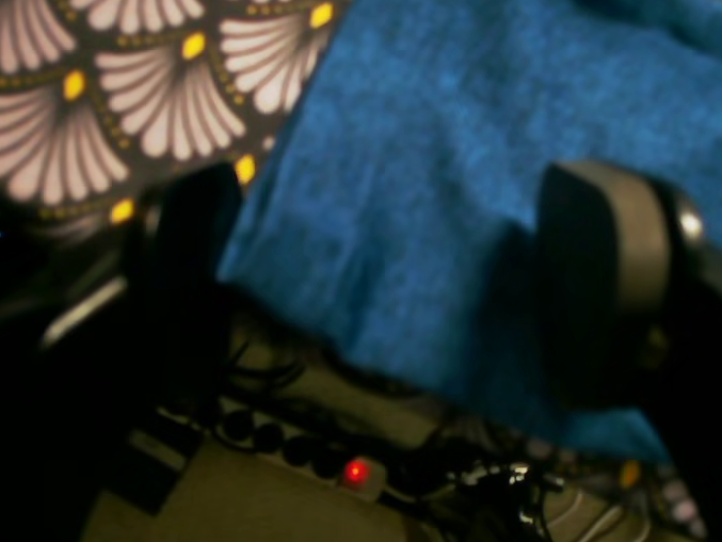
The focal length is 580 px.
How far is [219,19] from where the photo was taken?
0.418 ft

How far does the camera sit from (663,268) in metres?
0.075

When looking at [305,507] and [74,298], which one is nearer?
[74,298]

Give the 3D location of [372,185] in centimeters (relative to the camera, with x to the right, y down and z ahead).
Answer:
(0.3, -1.8, 12.3)

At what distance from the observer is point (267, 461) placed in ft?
2.770

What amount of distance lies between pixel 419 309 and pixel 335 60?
5.7 cm

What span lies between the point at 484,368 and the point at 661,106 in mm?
73

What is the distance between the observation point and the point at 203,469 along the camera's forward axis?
84.6 cm

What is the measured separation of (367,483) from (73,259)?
2.454 ft

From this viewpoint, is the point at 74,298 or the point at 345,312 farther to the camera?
the point at 345,312

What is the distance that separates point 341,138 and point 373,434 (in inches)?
29.46

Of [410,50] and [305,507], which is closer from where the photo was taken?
[410,50]

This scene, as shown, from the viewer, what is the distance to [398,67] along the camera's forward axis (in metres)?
0.124

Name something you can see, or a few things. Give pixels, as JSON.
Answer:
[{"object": "cables", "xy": [491, 508]}]

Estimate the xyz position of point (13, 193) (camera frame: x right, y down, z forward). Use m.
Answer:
(-0.070, -0.016, 0.121)

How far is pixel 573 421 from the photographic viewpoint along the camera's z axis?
4.74 inches

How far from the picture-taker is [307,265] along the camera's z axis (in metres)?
0.119

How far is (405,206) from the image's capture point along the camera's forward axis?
0.123m
